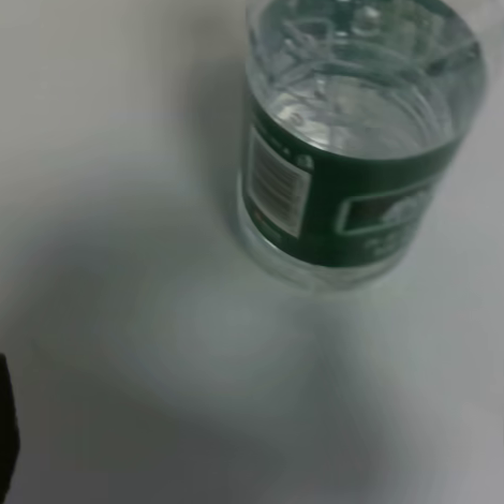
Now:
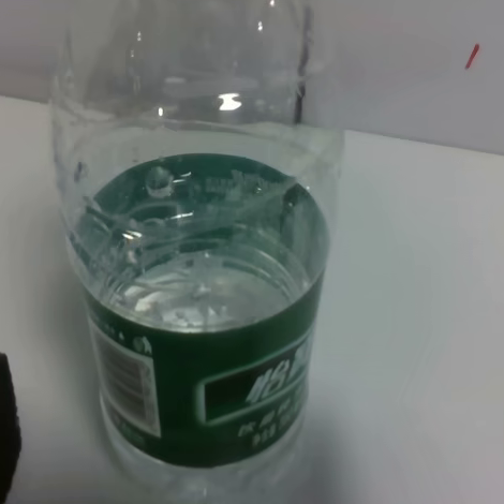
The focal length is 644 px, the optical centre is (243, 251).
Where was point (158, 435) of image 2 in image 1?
[295, 236]
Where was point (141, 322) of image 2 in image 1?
[309, 142]
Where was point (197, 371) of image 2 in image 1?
[348, 190]
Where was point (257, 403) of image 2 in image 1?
[389, 223]
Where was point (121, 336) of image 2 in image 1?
[286, 151]
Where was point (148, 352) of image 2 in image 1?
[308, 168]
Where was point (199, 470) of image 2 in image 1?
[321, 267]
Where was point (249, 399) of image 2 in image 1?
[383, 219]
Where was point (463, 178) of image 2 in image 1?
out of view
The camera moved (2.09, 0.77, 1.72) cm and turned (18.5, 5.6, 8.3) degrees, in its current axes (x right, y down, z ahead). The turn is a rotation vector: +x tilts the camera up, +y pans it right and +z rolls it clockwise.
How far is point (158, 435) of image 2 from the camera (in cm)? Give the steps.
Match in image 1: (295, 236)
Lens distortion: small
Without the rotation = (295, 236) rotated by (-18.5, -5.6, -8.3) degrees = (245, 446)
Disparity in x = 245 - 158 = 87 px
Pixels from centre = 245 - 243 = 2 px
Depth = (focal length · move right - pixels from centre · move ahead) / disparity = (644 · 2.09 - 2 · 1.72) / 87 = (1345.96 - 3.44) / 87 = 1342.52 / 87 = 15.4 cm
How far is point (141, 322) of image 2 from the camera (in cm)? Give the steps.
Match in image 1: (309, 142)
Lens distortion: small
Without the rotation = (309, 142) rotated by (-18.5, -5.6, -8.3) degrees = (244, 347)
Disparity in x = 244 - 141 = 103 px
Pixels from centre = 244 - 243 = 1 px
Depth = (focal length · move right - pixels from centre · move ahead) / disparity = (644 · 2.09 - 1 · 1.72) / 103 = (1345.96 - 1.72) / 103 = 1344.24 / 103 = 13.1 cm
